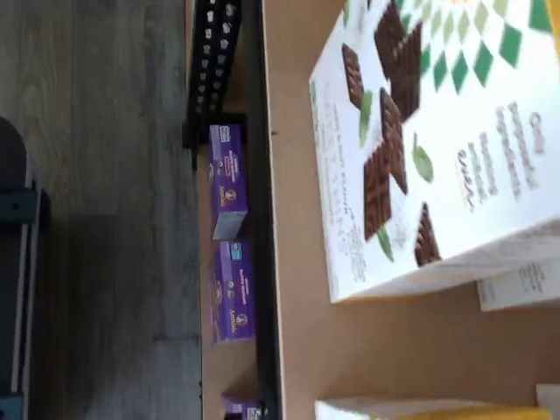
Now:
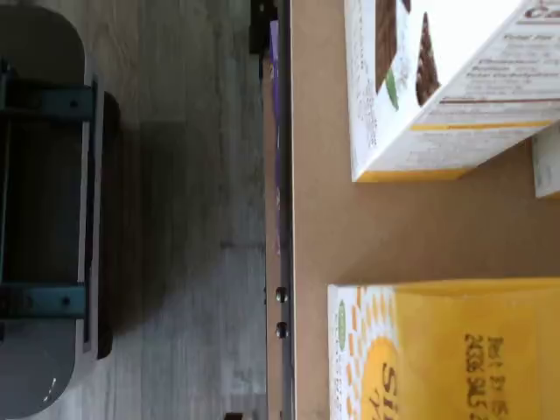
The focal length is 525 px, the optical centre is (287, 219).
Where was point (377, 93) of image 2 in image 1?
[367, 240]
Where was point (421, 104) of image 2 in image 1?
[420, 266]
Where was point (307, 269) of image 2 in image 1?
[296, 385]
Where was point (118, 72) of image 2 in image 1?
[48, 164]
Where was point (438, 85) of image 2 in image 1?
[439, 258]
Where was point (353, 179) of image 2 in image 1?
[332, 301]
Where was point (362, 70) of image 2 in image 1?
[346, 215]
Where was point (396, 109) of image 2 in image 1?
[391, 261]
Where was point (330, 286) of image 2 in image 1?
[318, 403]
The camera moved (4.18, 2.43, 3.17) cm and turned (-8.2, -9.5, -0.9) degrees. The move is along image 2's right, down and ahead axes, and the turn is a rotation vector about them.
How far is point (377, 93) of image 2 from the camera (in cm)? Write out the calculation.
Same point in image 1: (367, 240)
Lens distortion: small
With the camera's turn undone = (367, 240) rotated by (8.2, 9.5, 0.9) degrees = (460, 166)
Shift in x = 460 - 377 = 83 px
Pixels from centre = 460 - 287 = 173 px
Depth = (focal length × move right - pixels from centre × move ahead) / shift = (525 × 4.18 - 173 × 3.17) / 83 = (2194.5 - 548.41) / 83 = 1646.09 / 83 = 19.8 cm
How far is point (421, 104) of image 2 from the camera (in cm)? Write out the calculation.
Same point in image 1: (420, 266)
Lens distortion: small
With the camera's turn undone = (420, 266) rotated by (8.2, 9.5, 0.9) degrees = (517, 194)
Shift in x = 517 - 421 = 96 px
Pixels from centre = 517 - 287 = 230 px
Depth = (focal length × move right - pixels from centre × move ahead) / shift = (525 × 4.18 - 230 × 3.17) / 96 = (2194.5 - 729.1) / 96 = 1465.4 / 96 = 15.3 cm
